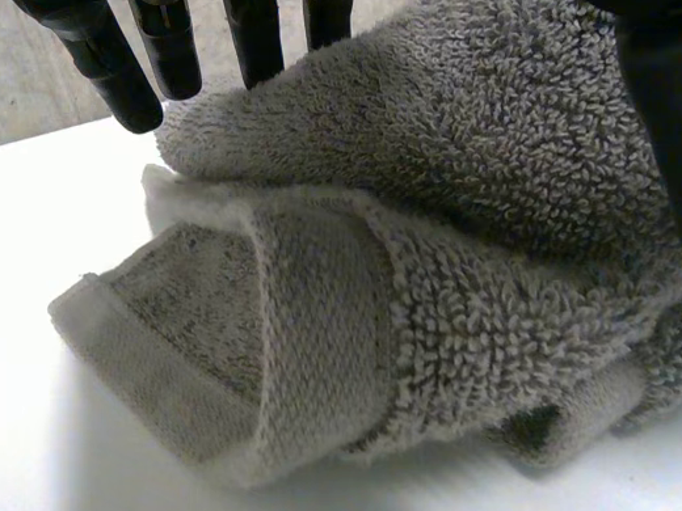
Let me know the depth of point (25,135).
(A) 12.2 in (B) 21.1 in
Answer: B
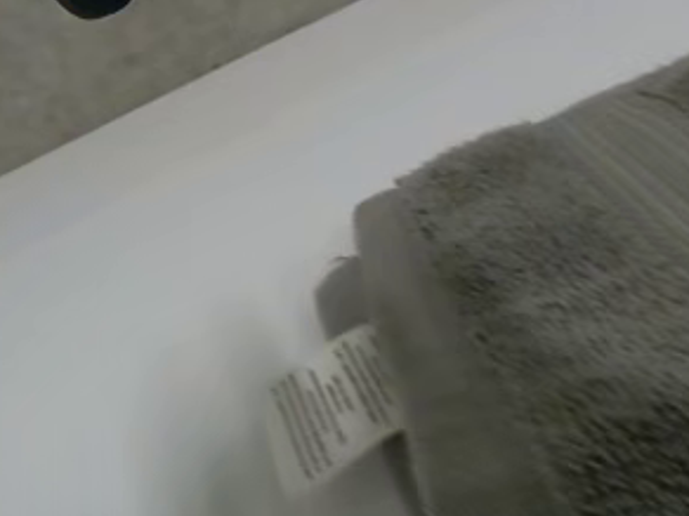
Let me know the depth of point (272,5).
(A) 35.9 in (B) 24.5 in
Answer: B
